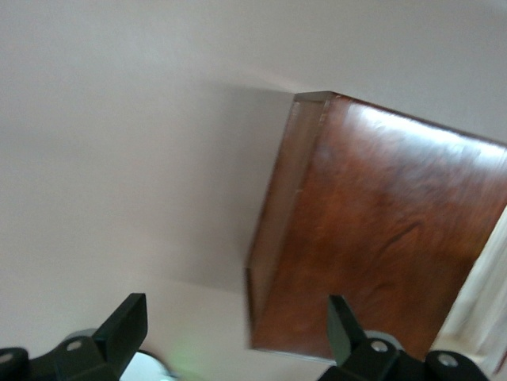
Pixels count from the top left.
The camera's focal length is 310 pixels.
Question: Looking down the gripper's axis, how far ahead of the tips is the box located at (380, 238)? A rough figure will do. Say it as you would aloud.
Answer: Twenty-one centimetres.

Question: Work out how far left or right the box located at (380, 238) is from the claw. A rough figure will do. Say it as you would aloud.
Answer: Sixteen centimetres to the right.

